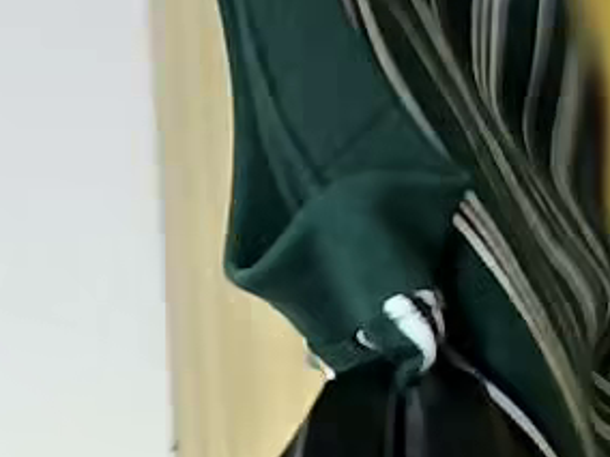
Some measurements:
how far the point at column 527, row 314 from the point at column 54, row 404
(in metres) 0.639
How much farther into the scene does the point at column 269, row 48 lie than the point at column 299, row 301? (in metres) 0.022
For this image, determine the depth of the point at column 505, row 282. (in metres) 0.094
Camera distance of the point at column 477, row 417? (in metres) 0.069
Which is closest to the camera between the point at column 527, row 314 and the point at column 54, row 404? point at column 527, row 314
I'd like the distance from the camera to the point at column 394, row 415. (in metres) 0.073
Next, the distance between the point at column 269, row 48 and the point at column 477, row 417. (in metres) 0.082
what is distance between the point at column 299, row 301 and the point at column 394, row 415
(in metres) 0.034
